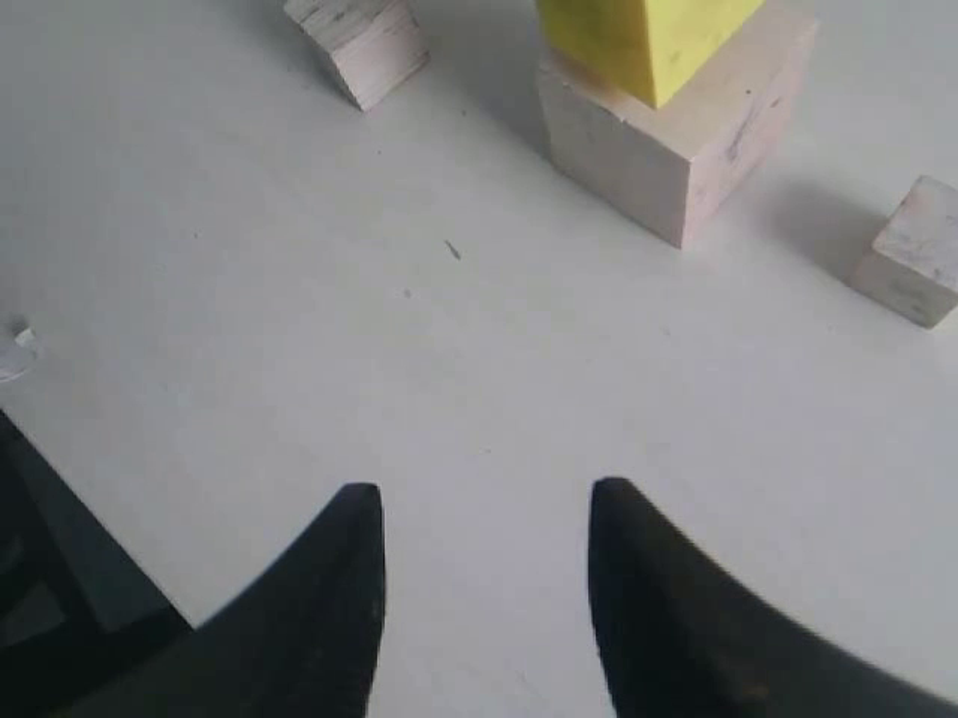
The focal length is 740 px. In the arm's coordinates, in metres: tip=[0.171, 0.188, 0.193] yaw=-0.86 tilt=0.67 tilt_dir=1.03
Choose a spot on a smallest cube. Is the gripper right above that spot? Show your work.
Smallest cube: at (906, 272)
Going straight down, the gripper lands at: (585, 541)
Offset right in the image ~ 0.129 m
Offset up in the image ~ 0.104 m
Image right, in the arm's axes = (cos(yaw), sin(yaw)) = (cos(-0.86), sin(-0.86)) = (0.652, -0.758)
Image up, in the arm's axes = (-sin(yaw), cos(yaw)) = (0.758, 0.652)
Move = offset right * image right + offset up * image up = 0.129 * (0.652, -0.758) + 0.104 * (0.758, 0.652) = (0.163, -0.030) m
New position = tip + move = (0.171, 0.188) + (0.163, -0.030) = (0.334, 0.158) m
Distance to move = sqrt(0.163**2 + (-0.030)**2) = 0.166 m
Lined up (within 0.02 m)? 0.166 >= 0.02, so no
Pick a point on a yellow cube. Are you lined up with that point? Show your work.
Yellow cube: at (647, 45)
Going straight down, the gripper lands at: (585, 541)
Offset right in the image ~ 0.033 m
Offset up in the image ~ 0.159 m
Image right, in the arm's axes = (cos(yaw), sin(yaw)) = (cos(-0.86), sin(-0.86)) = (0.652, -0.758)
Image up, in the arm's axes = (-sin(yaw), cos(yaw)) = (0.758, 0.652)
Move = offset right * image right + offset up * image up = 0.033 * (0.652, -0.758) + 0.159 * (0.758, 0.652) = (0.142, 0.079) m
New position = tip + move = (0.171, 0.188) + (0.142, 0.079) = (0.313, 0.267) m
Distance to move = sqrt(0.142**2 + 0.079**2) = 0.162 m
Lined up (within 0.02 m)? 0.162 >= 0.02, so no
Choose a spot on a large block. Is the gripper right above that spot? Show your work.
Large block: at (669, 163)
Going straight down, the gripper lands at: (585, 541)
Offset right in the image ~ 0.041 m
Offset up in the image ~ 0.144 m
Image right, in the arm's axes = (cos(yaw), sin(yaw)) = (cos(-0.86), sin(-0.86)) = (0.652, -0.758)
Image up, in the arm's axes = (-sin(yaw), cos(yaw)) = (0.758, 0.652)
Move = offset right * image right + offset up * image up = 0.041 * (0.652, -0.758) + 0.144 * (0.758, 0.652) = (0.136, 0.063) m
New position = tip + move = (0.171, 0.188) + (0.136, 0.063) = (0.307, 0.251) m
Distance to move = sqrt(0.136**2 + 0.063**2) = 0.150 m
Lined up (within 0.02 m)? 0.150 >= 0.02, so no
